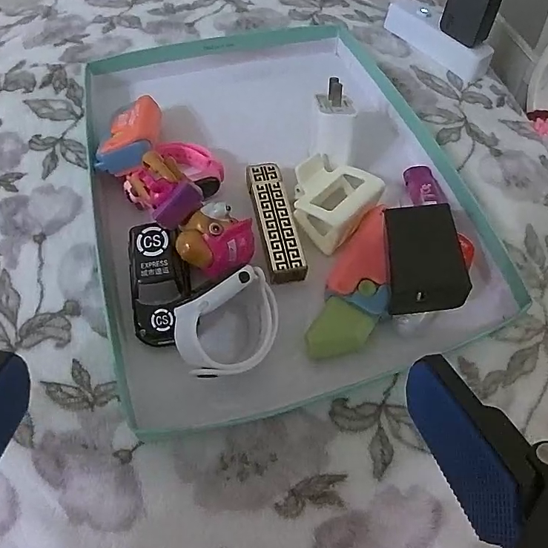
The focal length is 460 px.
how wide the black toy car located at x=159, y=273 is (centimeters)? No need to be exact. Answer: 3 centimeters
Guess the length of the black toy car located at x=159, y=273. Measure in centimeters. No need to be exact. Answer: 7 centimeters
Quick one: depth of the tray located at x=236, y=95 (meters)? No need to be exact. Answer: 0.37 meters
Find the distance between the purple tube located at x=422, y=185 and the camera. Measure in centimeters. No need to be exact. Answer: 29 centimeters
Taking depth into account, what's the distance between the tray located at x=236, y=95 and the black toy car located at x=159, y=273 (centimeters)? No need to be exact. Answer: 19 centimeters
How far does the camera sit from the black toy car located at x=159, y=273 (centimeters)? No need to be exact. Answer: 24 centimeters
